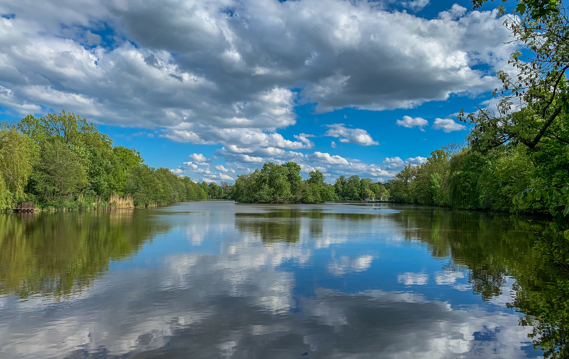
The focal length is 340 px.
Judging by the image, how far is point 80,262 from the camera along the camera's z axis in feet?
34.8

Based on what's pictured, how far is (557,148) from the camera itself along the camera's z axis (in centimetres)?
1423

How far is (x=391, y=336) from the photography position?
17.5 feet

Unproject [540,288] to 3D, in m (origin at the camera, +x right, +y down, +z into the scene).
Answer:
(6.03, 2.56, 7.88)

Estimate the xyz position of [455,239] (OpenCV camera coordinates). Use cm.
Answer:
(856, 299, 1680)

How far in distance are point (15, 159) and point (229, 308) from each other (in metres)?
34.8

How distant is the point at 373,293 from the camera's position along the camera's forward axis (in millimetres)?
7645

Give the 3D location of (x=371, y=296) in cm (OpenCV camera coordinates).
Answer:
(193, 259, 743)

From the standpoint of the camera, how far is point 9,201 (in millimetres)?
31812

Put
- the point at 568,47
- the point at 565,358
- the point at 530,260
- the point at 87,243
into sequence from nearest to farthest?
the point at 565,358 < the point at 568,47 < the point at 530,260 < the point at 87,243

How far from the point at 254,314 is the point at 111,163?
59123mm

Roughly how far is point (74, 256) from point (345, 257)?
9.40m

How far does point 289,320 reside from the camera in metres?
5.93

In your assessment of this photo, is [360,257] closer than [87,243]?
Yes

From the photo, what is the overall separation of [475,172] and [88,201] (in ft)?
171

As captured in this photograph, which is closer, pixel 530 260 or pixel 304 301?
pixel 304 301

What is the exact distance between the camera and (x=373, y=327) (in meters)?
5.65

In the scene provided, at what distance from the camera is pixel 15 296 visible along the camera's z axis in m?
7.21

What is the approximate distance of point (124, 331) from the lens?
5465 mm

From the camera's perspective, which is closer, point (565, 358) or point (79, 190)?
point (565, 358)

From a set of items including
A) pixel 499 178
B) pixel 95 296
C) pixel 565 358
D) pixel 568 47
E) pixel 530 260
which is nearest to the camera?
pixel 565 358

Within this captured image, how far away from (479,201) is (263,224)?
3148cm

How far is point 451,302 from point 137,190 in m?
64.0
